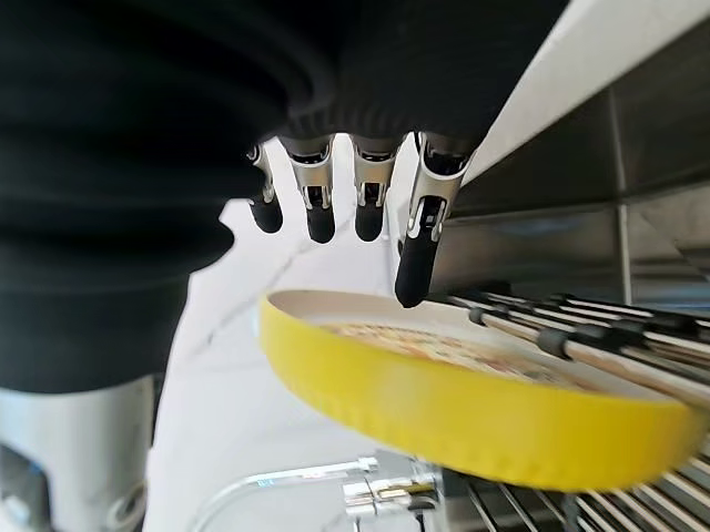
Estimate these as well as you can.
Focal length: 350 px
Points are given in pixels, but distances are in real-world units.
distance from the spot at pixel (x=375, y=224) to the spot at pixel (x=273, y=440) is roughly 47.0 cm
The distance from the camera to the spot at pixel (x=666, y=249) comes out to 30.6 cm.
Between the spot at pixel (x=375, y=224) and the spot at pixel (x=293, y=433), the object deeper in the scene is the spot at pixel (x=293, y=433).
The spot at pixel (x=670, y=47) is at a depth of 10.8 cm.
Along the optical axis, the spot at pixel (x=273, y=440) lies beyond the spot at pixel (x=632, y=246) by 20.9 cm.
